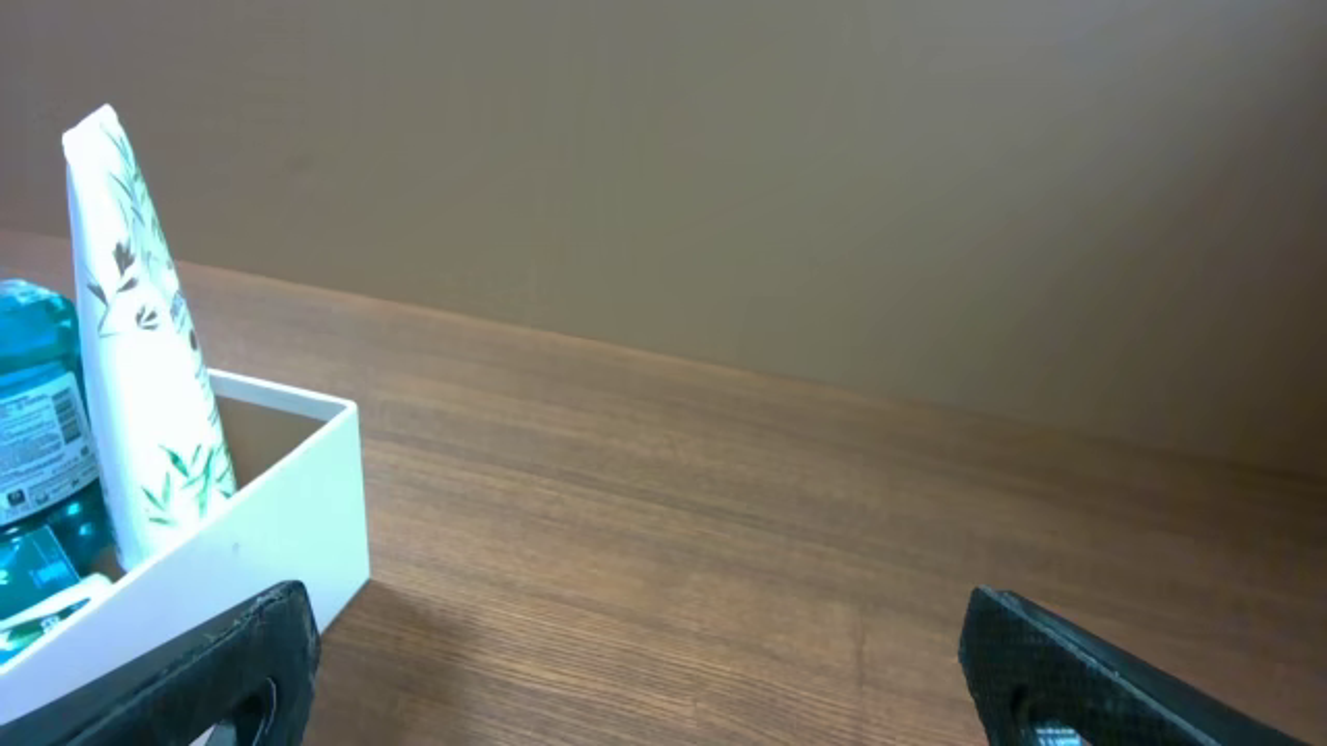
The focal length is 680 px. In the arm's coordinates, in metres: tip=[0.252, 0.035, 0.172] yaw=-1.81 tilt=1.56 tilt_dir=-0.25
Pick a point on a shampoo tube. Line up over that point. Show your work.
Shampoo tube: at (168, 475)
Spot straight below the gripper: below the picture
Offset right in the picture ~ -0.180 m
Offset up in the picture ~ 0.148 m
Picture right, in the arm's axes = (cos(yaw), sin(yaw)) = (cos(-1.81), sin(-1.81)) = (-0.237, -0.972)
Picture up, in the arm's axes = (-sin(yaw), cos(yaw)) = (0.972, -0.237)
Move = offset right * picture right + offset up * picture up = -0.180 * (-0.237, -0.972) + 0.148 * (0.972, -0.237) = (0.187, 0.140) m
Goal = tip + move = (0.252, 0.035) + (0.187, 0.140) = (0.439, 0.175) m
Distance to move = sqrt(0.187**2 + 0.140**2) = 0.234 m
Lined up already (within 0.02 m)? 0.234 >= 0.02, so no
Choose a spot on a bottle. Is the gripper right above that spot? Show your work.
Bottle: at (48, 448)
Spot straight below the gripper: below the picture
Offset right in the picture ~ -0.251 m
Offset up in the picture ~ 0.175 m
Picture right, in the arm's axes = (cos(yaw), sin(yaw)) = (cos(-1.81), sin(-1.81)) = (-0.237, -0.972)
Picture up, in the arm's axes = (-sin(yaw), cos(yaw)) = (0.972, -0.237)
Move = offset right * picture right + offset up * picture up = -0.251 * (-0.237, -0.972) + 0.175 * (0.972, -0.237) = (0.230, 0.202) m
Goal = tip + move = (0.252, 0.035) + (0.230, 0.202) = (0.482, 0.237) m
Distance to move = sqrt(0.230**2 + 0.202**2) = 0.306 m
Lined up (within 0.02 m)? 0.306 >= 0.02, so no
